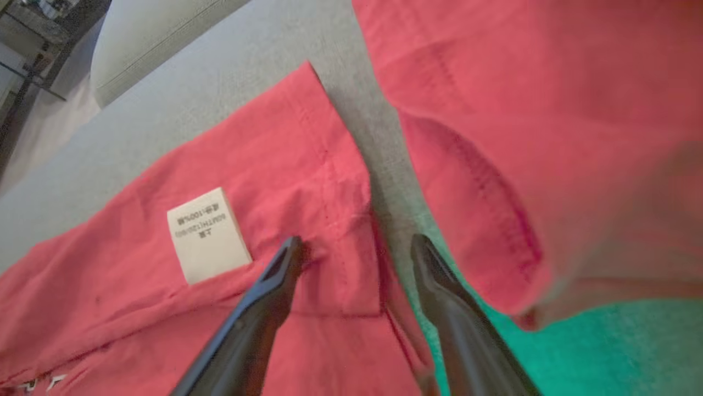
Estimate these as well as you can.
Input: If you stretched a string from point (141,124) straight to point (154,16), how long would it be (millimeters)? No need to be exact.
Output: About 335 millimetres
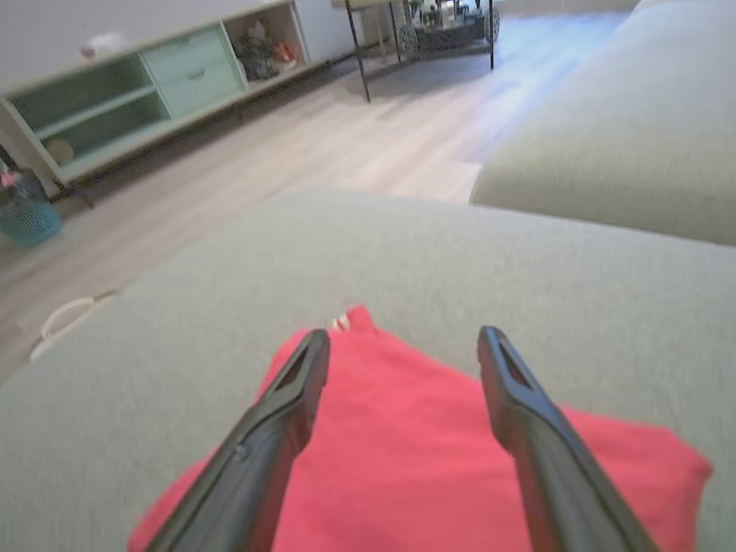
Input: If you stretched a string from the garment near (404,437) straight to point (540,52), how long would it be (millimeters)? No need to be exact.
Output: About 2570 millimetres
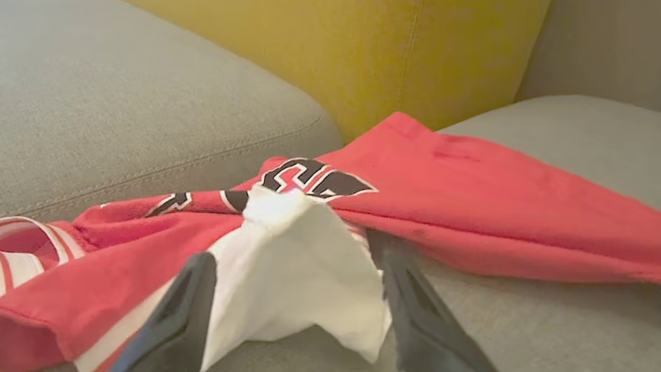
Input: If you stretched a string from the red garment near (477,210) straight to the yellow back cushion near (330,2), how long would it be (millimeters)? No need to be exact.
Output: About 390 millimetres
